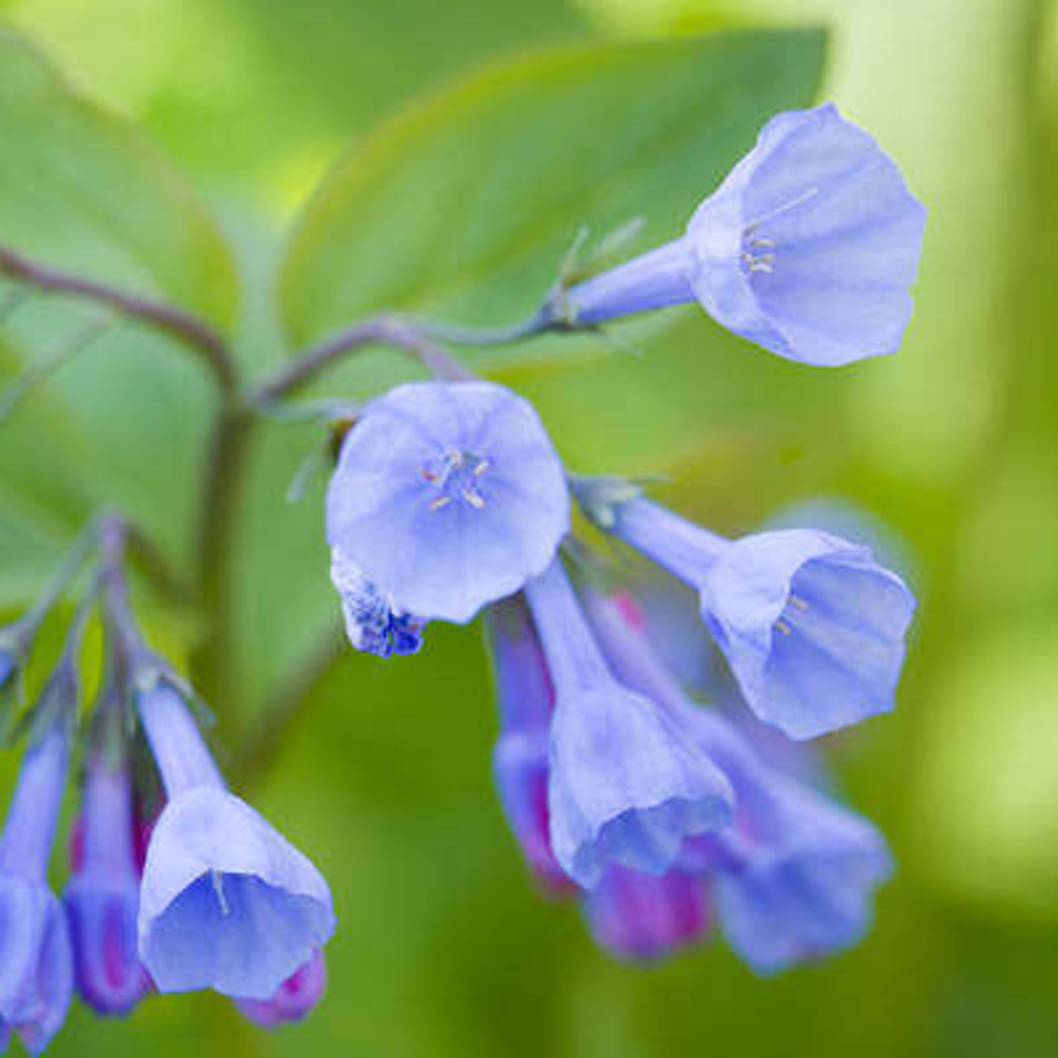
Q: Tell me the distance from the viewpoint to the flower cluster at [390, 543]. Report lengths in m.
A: 0.159 m
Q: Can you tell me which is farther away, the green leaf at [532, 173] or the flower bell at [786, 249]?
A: the green leaf
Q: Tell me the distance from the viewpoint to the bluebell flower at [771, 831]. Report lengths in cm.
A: 18.5 cm
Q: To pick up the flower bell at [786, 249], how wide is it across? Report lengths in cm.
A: 1.6 cm
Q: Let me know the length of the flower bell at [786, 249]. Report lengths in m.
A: 0.025 m
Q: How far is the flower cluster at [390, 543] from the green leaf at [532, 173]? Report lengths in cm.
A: 5.6 cm
